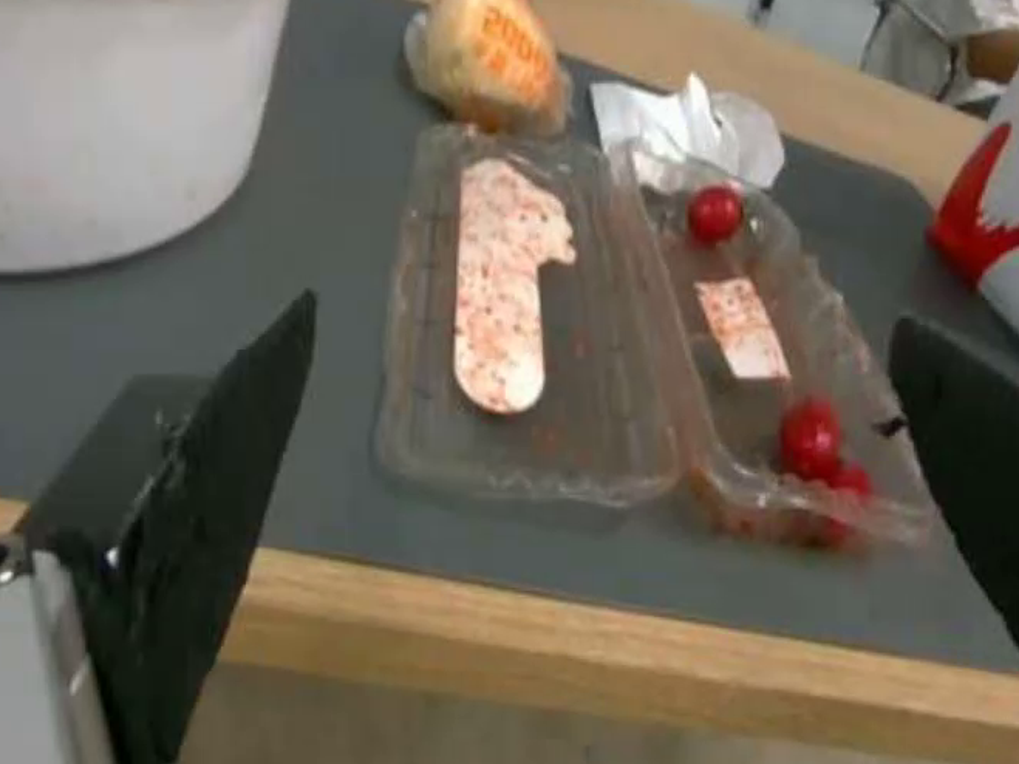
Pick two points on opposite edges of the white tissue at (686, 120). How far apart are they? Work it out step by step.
Physical size ≈ 12.8 cm
Endpoints: (590, 95), (780, 145)
Apparent size = √((780 − 590)² + (145 − 95)²) = 196 px
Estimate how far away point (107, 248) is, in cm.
25.8
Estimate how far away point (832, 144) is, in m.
0.643
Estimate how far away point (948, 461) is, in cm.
10.4
